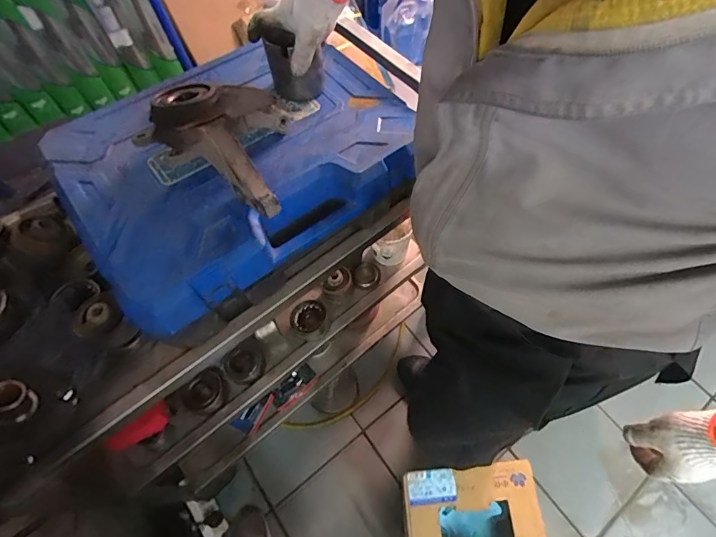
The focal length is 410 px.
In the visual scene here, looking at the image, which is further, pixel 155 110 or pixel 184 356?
pixel 184 356

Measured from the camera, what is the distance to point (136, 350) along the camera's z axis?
26.74 inches

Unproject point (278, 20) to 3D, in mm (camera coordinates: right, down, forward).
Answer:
(-110, -360, 601)

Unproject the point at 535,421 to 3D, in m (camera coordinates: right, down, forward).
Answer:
(0.196, 0.167, 0.439)

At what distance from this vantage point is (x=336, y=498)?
1.215 m

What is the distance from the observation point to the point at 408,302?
4.088 feet

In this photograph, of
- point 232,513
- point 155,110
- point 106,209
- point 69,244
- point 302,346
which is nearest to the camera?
point 155,110

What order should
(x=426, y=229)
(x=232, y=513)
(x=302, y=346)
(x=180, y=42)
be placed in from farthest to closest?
(x=180, y=42) → (x=232, y=513) → (x=302, y=346) → (x=426, y=229)

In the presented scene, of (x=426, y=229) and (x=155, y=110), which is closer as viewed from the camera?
(x=426, y=229)

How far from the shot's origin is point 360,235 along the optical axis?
71.2 cm

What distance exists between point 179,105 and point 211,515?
1093mm

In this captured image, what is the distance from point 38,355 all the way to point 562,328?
2.245 feet

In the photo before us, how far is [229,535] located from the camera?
46.58 inches

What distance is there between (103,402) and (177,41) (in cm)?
127.5

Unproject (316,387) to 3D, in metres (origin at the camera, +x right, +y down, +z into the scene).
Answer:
(-0.104, 0.325, 1.178)

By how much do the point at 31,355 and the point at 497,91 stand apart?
708mm

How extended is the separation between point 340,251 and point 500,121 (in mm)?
488

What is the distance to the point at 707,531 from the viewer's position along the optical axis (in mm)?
1063

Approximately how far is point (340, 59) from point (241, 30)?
1289 millimetres

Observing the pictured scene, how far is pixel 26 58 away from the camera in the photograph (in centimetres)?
131.7

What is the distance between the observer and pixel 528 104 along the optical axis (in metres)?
0.173

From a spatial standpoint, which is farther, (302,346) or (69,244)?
(302,346)

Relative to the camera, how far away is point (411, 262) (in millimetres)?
997
